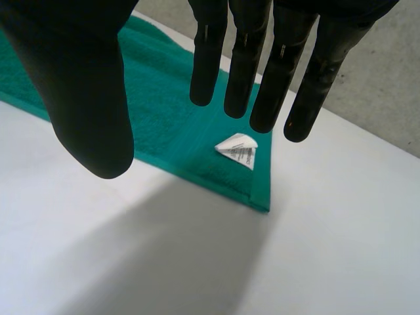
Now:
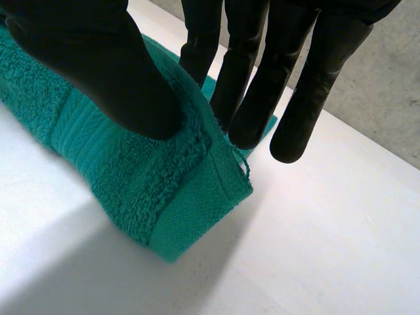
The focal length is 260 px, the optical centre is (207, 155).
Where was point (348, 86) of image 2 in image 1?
[375, 96]
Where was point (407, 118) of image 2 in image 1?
out of view
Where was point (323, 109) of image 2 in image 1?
[349, 122]
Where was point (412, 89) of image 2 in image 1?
out of view
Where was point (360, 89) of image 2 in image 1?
[389, 98]
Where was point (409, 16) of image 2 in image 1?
out of view
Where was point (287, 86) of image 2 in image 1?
hidden
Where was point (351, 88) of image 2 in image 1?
[378, 98]
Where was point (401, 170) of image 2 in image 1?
out of view
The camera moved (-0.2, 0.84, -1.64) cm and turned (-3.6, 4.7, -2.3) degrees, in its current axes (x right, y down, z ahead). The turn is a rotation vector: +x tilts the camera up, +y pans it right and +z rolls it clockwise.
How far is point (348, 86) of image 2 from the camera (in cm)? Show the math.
In image 1: (375, 96)
Lens distortion: small
Without the rotation = (375, 96) rotated by (3.6, -4.7, 2.3) degrees = (351, 88)
Shift in x = 351 - 348 = 3 px, too small to triangulate
Estimated depth ≈ 57.2 cm
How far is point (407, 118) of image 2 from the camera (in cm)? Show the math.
In image 1: out of view, so can't triangulate
Estimated depth ≈ 54.3 cm
